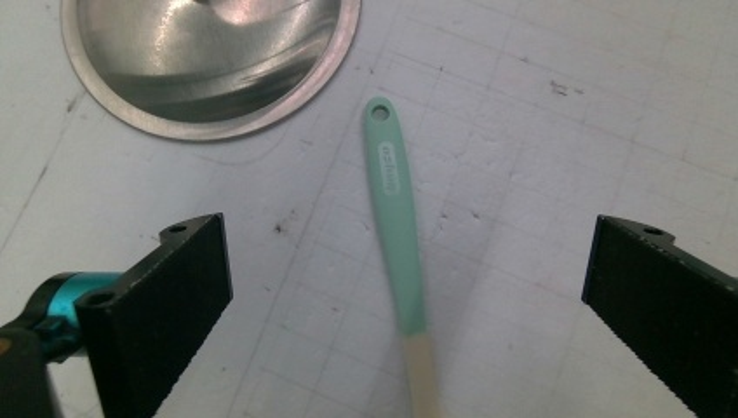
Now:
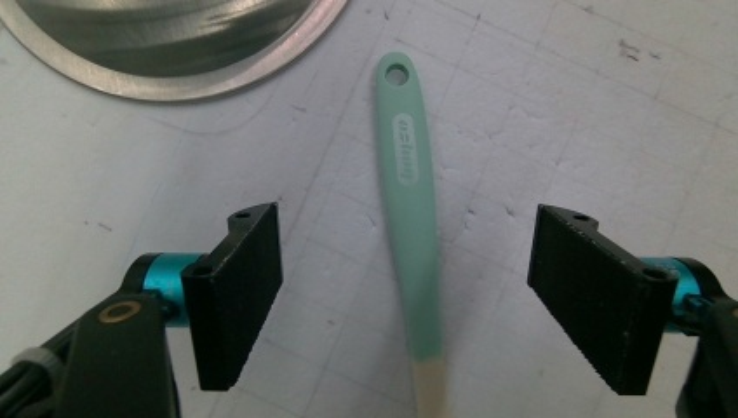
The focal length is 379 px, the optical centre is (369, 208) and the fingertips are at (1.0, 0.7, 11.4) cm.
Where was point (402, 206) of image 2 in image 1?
[387, 213]
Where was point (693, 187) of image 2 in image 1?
[620, 189]
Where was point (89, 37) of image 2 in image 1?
[150, 95]
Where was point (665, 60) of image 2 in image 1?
[587, 94]
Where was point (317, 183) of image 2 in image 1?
[322, 198]
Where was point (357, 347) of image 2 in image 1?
[357, 329]
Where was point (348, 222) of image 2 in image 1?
[347, 227]
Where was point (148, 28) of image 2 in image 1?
[194, 87]
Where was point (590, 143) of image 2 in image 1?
[535, 159]
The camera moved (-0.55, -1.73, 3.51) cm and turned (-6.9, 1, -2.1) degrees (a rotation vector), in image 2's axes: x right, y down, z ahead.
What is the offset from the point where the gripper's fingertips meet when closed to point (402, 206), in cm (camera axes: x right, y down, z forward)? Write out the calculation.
Match in image 1: (387, 213)
Lens distortion: small
Without the rotation = (387, 213) rotated by (6.9, -1, 2.1) degrees = (381, 168)
Parallax in y = 168 − 206 = -38 px
Pixels from centre = 168 − 208 = -40 px
Depth = (focal length × move down − pixels from centre × move ahead) / parallax = (379 × (-1.73) − (-40) × 3.51) / (-38) = (-655.67 − (-140.4)) / (-38) = -515.27 / (-38) = 13.6 cm
Right of the camera = (x − centre x) × depth / focal length = (402 − 369) × 13.6 / 379 = 1.2 cm
Down from the camera = (y − centre y) × depth / focal length = (206 − 208) × 13.6 / 379 = -0.1 cm
Offset = (right, down, depth) − fingertips = (1.2, -0.1, 13.6) − (1.0, 0.7, 11.4) = (0.2, -0.8, 2.2) cm
Between the fingers? no
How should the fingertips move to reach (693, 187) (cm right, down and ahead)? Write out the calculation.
Match in image 1: (620, 189)
Lens distortion: small
Without the rotation = (620, 189) rotated by (6.9, -1, 2.1) degrees = (615, 152)
Parallax in x = 615 − 693 = -78 px
Pixels from centre = 615 − 369 = 246 px
Depth = (focal length × move right − pixels from centre × move ahead) / parallax = (379 × (-0.55) − 246 × 3.51) / (-78) = (-208.45 − 863.46) / (-78) = -1071.91 / (-78) = 13.7 cm
Right of the camera ≈ 11.9 cm
Down from the camera ≈ -0.8 cm
Offset = (right, down, depth) − fingertips = (11.9, -0.8, 13.7) − (1.0, 0.7, 11.4) = (10.9, -1.5, 2.3) cm
Between the fingers? no
